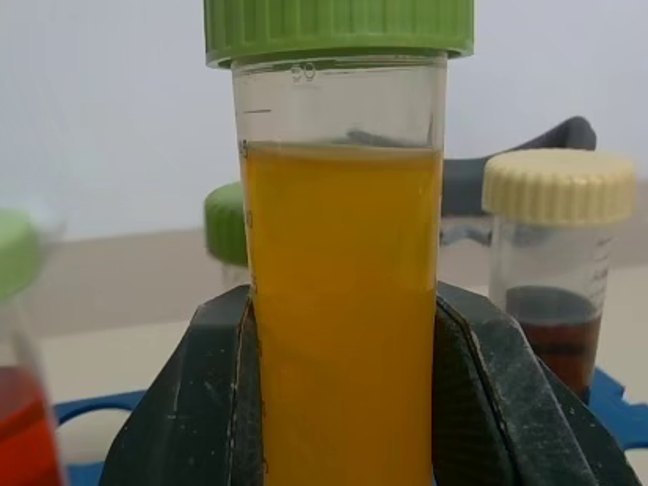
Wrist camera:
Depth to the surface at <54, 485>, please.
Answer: Estimated at 13.8 centimeters.
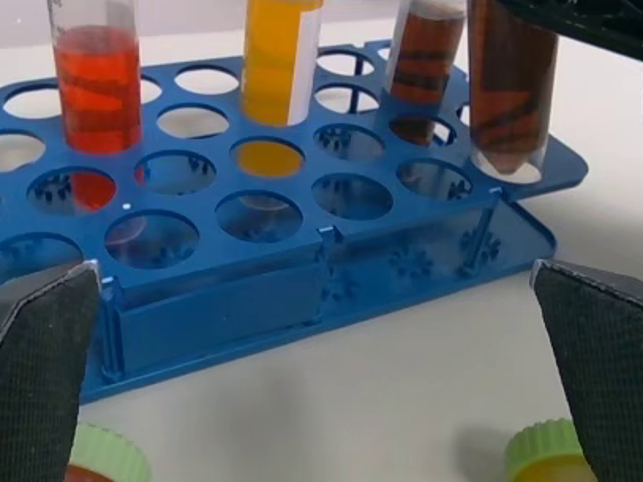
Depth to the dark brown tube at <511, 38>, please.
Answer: Estimated at 20.0 centimeters.
